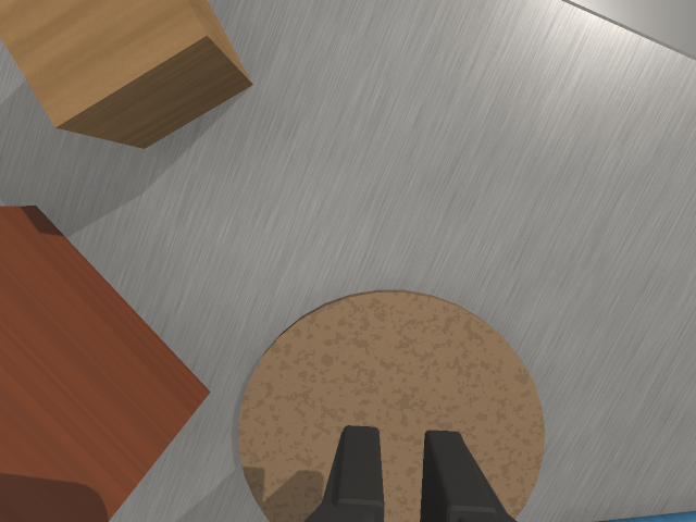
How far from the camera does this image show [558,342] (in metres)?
0.14

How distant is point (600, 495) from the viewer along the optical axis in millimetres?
144

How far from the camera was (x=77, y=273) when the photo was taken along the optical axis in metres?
0.13

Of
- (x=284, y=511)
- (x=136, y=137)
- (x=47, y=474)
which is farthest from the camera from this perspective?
(x=284, y=511)

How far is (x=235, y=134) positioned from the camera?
0.431ft

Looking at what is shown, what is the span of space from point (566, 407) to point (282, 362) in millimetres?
93

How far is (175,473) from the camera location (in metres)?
0.15

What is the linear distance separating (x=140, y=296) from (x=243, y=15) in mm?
92

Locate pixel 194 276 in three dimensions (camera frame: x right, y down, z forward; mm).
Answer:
(-49, 5, 138)

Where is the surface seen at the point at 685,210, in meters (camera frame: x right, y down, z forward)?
(0.102, -0.015, 0.130)

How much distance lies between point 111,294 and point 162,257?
0.02 m

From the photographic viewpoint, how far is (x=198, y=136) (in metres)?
0.13

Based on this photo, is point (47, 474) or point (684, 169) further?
point (684, 169)

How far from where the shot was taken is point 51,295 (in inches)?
4.50

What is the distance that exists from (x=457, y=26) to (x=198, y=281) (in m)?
0.11

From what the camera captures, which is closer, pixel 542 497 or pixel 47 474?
pixel 47 474

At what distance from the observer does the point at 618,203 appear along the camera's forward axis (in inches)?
5.15
